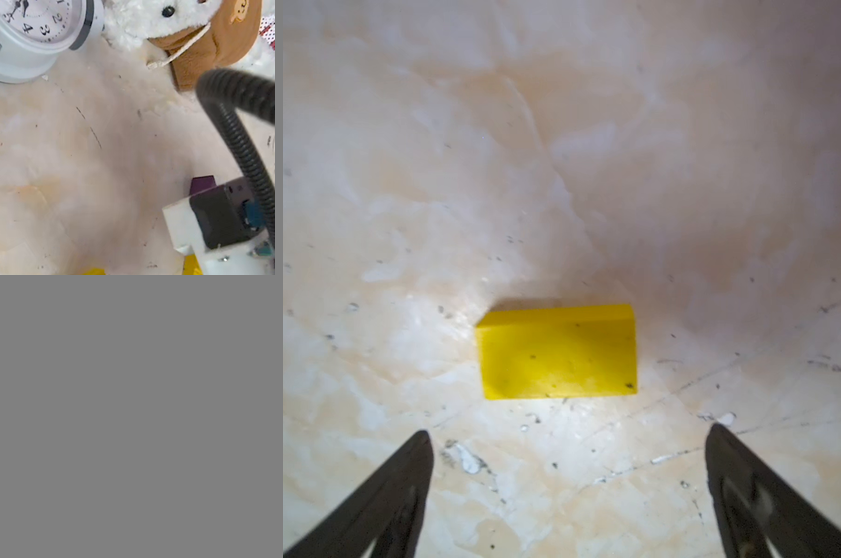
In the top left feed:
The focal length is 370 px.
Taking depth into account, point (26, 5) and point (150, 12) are 14 cm apart.
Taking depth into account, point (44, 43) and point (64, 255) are 16 cm apart.
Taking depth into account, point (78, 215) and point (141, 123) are 13 cm apart.
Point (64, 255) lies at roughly 31 cm from the camera.
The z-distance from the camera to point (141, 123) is 41 cm.
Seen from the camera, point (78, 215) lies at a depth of 33 cm.
